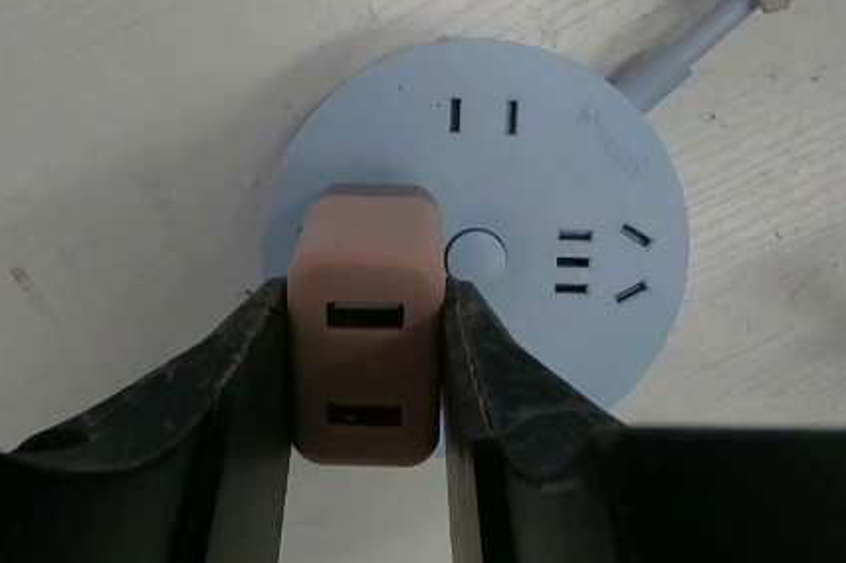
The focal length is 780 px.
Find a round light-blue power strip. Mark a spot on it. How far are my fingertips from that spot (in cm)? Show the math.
Where the fingertips would meet: at (371, 299), depth ≈ 14.9 cm
Round light-blue power strip: at (553, 183), depth ≈ 17.9 cm
Forward = object depth - fingertip depth = 17.9 - 14.9 = 3.0 cm
Right of the fingertips ≈ 4.1 cm
Down from the fingertips ≈ -2.3 cm
Straight-line distance = sqrt(forward^2 + right^2 + down^2) = sqrt(3.0^2 + 4.1^2 + (-2.3)^2) = 5.6 cm
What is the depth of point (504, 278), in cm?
18.2
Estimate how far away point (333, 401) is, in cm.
10.4
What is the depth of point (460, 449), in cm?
3.3
